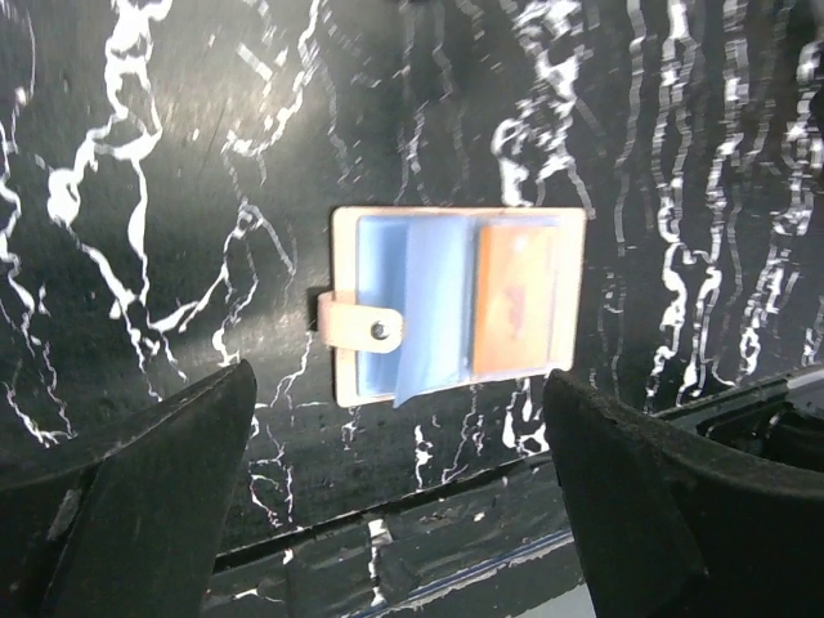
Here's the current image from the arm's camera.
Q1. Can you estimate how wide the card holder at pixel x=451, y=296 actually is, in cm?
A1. 10.0 cm

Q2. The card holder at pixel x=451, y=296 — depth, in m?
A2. 0.273 m

